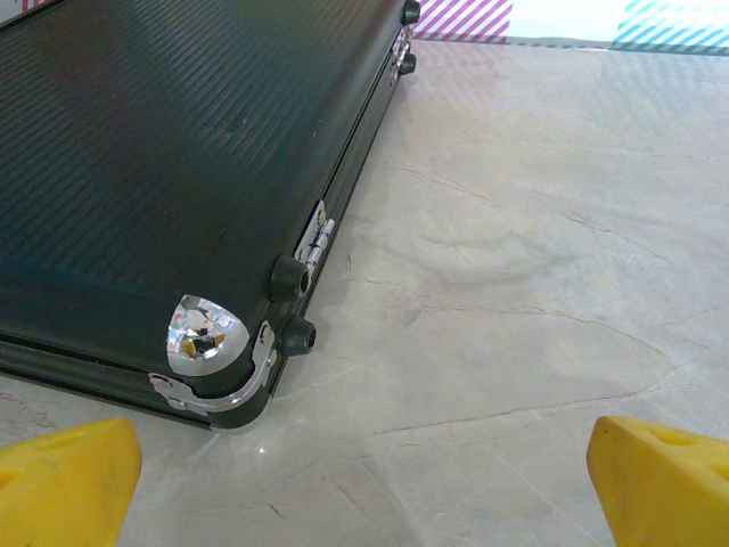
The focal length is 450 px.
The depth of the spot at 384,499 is 14.1cm.
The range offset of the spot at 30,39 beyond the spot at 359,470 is 7.7cm.
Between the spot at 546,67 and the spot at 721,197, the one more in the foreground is the spot at 721,197.
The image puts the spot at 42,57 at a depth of 21.1cm.
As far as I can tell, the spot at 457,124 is 28.6cm from the camera.
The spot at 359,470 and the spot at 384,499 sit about 1.2cm from each other.
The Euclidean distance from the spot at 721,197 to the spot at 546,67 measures 16.5cm.
